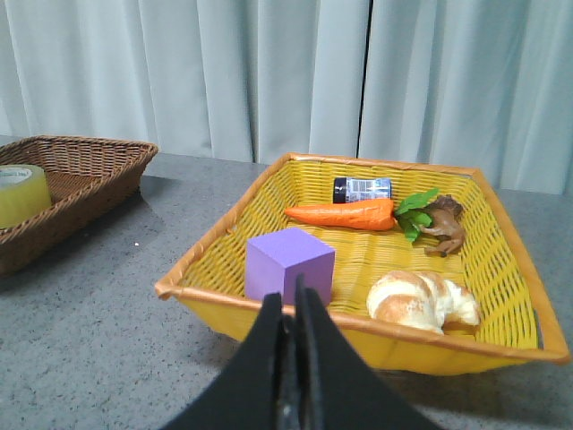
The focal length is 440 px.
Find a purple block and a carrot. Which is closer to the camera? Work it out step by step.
Purple block: pixel (283, 254), depth: about 38.4 cm
Carrot: pixel (364, 214), depth: about 55.4 cm
Depths: 38.4 < 55.4
Answer: purple block
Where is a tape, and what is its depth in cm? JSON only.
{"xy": [24, 193], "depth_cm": 56.1}
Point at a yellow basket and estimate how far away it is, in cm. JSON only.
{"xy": [520, 331], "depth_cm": 32.7}
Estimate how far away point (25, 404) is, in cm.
33.3
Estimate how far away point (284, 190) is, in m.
0.618
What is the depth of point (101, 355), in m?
0.380
